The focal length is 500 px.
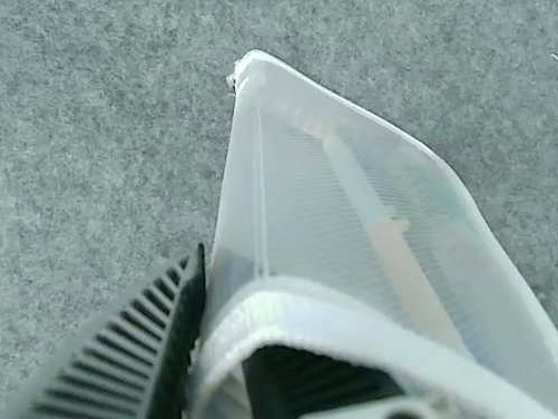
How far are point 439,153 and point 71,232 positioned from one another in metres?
0.213

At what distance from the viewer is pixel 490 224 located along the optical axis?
0.305 m

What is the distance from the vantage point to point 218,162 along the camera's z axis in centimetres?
27.8

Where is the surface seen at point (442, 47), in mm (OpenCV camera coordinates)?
(97, -96, 304)

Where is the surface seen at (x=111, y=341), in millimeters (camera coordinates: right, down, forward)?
(-31, 25, 94)

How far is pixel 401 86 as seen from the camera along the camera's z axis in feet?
0.978

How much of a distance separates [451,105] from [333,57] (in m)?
0.076

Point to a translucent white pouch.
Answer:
[316,189]

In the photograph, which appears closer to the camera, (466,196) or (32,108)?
(32,108)

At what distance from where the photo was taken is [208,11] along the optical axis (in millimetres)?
280

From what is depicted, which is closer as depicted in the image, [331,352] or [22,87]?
[331,352]

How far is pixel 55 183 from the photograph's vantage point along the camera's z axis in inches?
10.41

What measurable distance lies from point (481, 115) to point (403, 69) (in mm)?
55

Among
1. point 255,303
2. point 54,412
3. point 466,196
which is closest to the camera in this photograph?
point 54,412

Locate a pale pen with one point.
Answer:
(400,256)

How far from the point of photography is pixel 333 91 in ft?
0.954

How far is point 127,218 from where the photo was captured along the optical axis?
270 mm

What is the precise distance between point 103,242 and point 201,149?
73mm

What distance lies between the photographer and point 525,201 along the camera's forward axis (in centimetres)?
30.9
